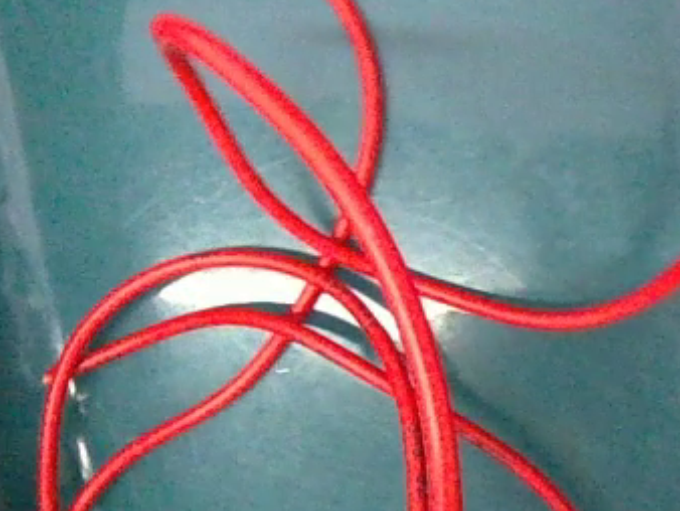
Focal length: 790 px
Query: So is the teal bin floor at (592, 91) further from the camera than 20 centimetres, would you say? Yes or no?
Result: no
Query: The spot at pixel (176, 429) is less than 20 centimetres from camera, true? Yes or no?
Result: yes
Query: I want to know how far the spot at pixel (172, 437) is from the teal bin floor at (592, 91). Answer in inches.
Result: 4.0 inches
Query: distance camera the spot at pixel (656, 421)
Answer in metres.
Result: 0.130 metres
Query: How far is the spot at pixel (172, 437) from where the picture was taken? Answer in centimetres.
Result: 15.6 centimetres
